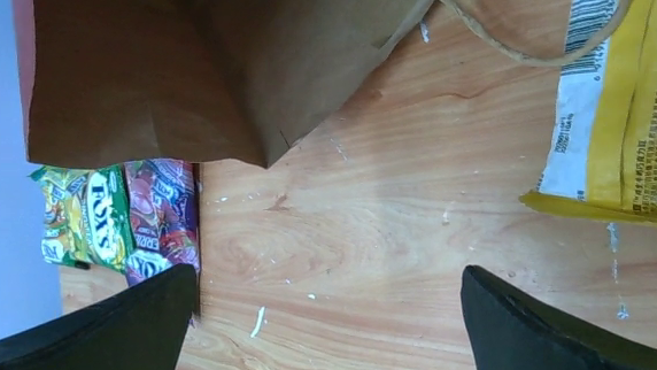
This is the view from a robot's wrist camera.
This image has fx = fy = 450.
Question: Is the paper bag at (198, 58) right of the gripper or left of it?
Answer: left

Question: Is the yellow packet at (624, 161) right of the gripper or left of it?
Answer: right

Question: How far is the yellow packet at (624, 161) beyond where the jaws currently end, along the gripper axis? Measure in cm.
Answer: 3.5

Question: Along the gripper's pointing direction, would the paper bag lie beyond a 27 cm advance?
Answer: no

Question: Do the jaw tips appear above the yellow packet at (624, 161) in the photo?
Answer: no

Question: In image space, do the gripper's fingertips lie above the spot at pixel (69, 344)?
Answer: yes

